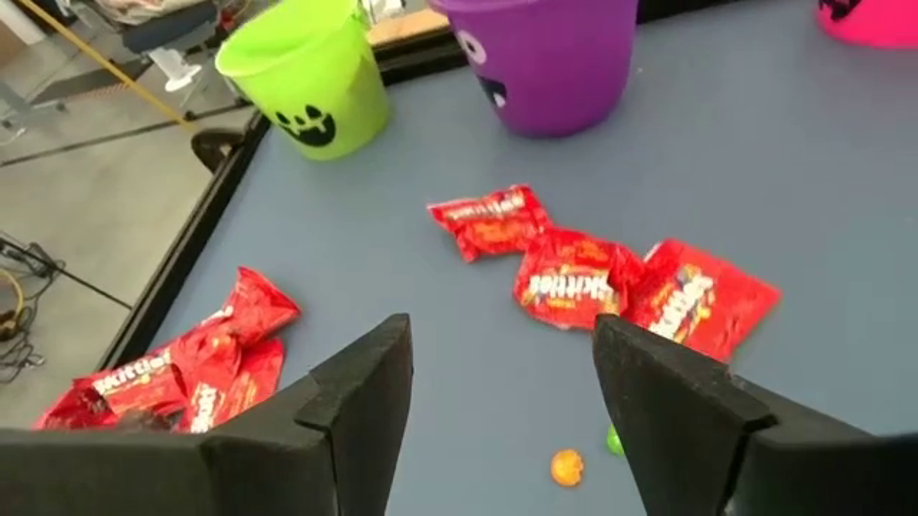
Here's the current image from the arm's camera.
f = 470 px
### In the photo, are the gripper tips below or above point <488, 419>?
above

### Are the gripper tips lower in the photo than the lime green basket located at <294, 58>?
yes

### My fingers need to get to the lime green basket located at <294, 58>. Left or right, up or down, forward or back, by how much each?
15 cm to the left, 9 cm up, 33 cm forward

